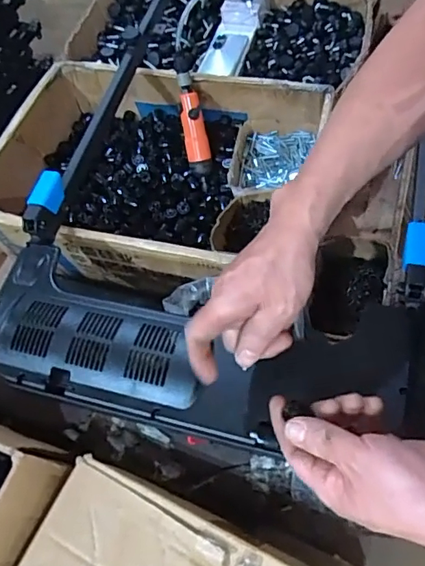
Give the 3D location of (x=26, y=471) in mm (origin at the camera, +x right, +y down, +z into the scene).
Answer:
(-175, 175, 511)

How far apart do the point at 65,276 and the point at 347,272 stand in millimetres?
490

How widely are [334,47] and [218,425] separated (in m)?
0.797

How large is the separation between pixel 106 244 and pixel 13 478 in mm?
322

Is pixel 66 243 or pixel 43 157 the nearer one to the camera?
pixel 66 243

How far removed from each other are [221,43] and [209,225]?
0.432m

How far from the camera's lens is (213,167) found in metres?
0.869

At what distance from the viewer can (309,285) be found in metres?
0.427

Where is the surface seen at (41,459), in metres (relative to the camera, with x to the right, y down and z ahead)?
(-0.165, 0.168, 0.524)

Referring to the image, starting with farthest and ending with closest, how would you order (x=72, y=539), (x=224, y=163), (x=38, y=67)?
1. (x=38, y=67)
2. (x=224, y=163)
3. (x=72, y=539)

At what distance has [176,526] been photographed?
1.603 feet

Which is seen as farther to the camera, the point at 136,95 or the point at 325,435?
the point at 136,95

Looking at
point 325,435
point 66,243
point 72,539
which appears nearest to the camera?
point 325,435

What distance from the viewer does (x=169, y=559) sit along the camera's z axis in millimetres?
482

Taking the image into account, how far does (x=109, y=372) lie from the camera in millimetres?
570

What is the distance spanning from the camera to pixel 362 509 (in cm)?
38.5

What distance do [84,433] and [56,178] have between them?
0.331 meters

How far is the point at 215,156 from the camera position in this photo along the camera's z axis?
89.8 centimetres

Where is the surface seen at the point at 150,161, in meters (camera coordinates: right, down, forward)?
(-0.113, -0.225, 0.913)

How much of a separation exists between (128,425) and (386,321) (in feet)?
0.994

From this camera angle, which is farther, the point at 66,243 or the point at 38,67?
the point at 38,67

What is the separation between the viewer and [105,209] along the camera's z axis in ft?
2.857

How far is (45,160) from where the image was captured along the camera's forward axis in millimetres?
946
